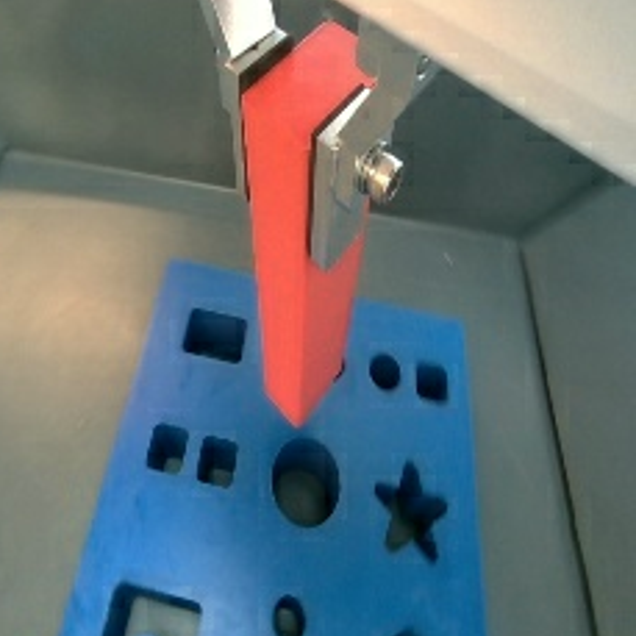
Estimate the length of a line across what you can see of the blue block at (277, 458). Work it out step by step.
True span ≈ 23.3 cm
Edge pixels: (112, 458), (473, 458)
Span in pixels = 473 - 112 = 361 px
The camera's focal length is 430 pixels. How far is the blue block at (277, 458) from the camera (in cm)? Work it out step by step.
Depth = focal length × true span / span in pixels = 430 × 23.3 / 361 = 27.8 cm
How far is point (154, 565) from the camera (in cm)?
24.8
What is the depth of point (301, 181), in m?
0.120
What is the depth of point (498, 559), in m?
0.303
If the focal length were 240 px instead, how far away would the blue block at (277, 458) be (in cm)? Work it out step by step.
Depth = focal length × true span / span in pixels = 240 × 23.3 / 361 = 15.5 cm
